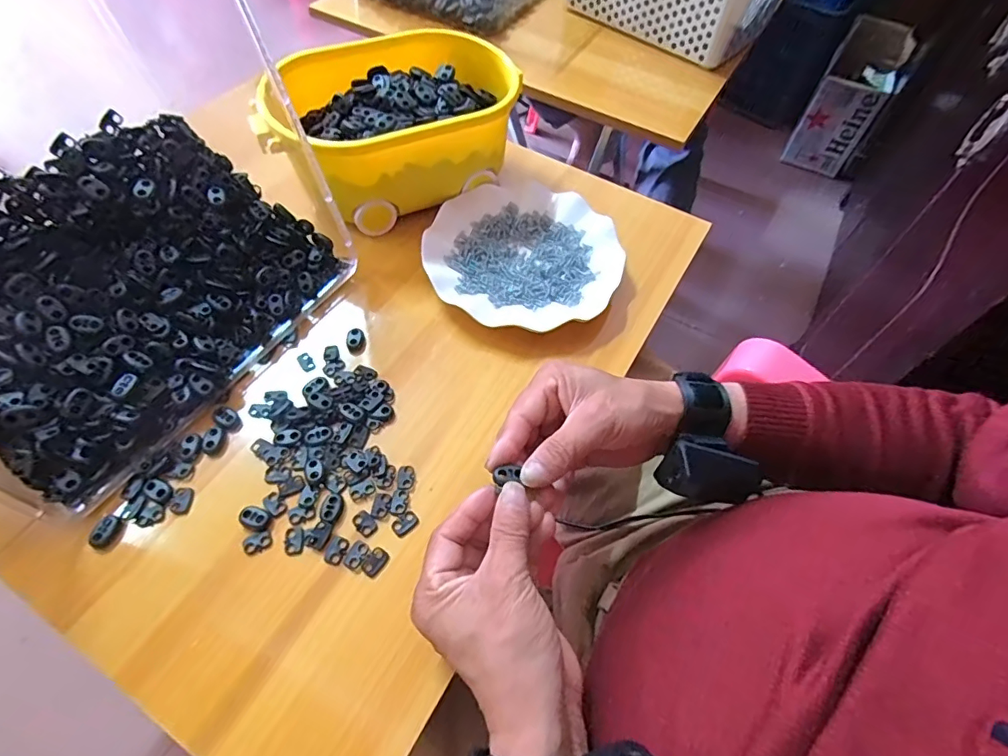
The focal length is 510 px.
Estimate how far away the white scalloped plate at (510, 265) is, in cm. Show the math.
Endpoints: (420, 256), (626, 256)
True size ~ 19.6 cm
Apparent size = 626 - 420 = 206 px
Distance = focal length * true size / apparent size = 510 * 19.6 / 206 = 48.5 cm
